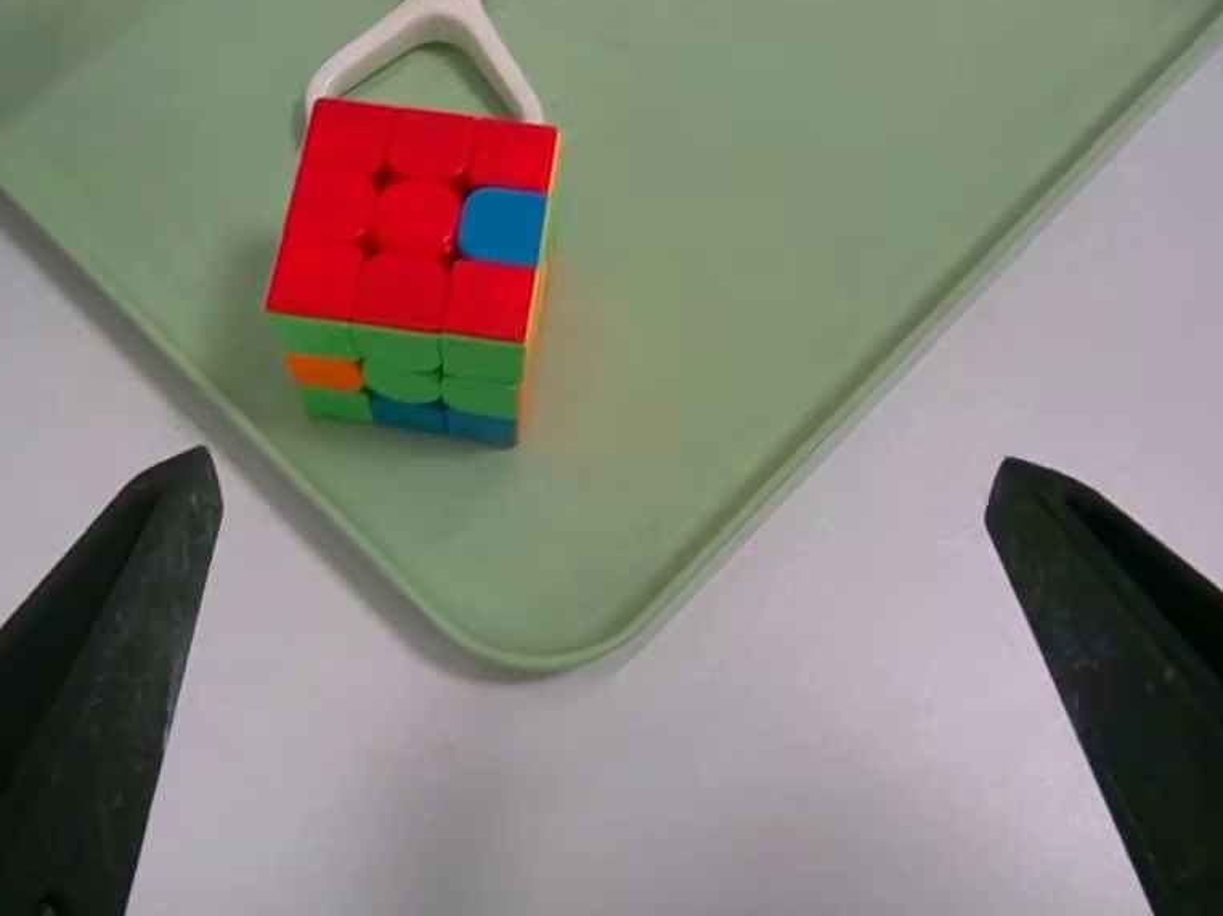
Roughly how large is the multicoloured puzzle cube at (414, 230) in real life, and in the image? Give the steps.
True span ≈ 7.3 cm
Opposite edges: (383, 424), (434, 110)
Span in pixels = √((434 − 383)² + (424 − 110)²) = 318 px
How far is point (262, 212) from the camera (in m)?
0.28
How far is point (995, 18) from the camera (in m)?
0.31
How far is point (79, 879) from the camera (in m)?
0.08
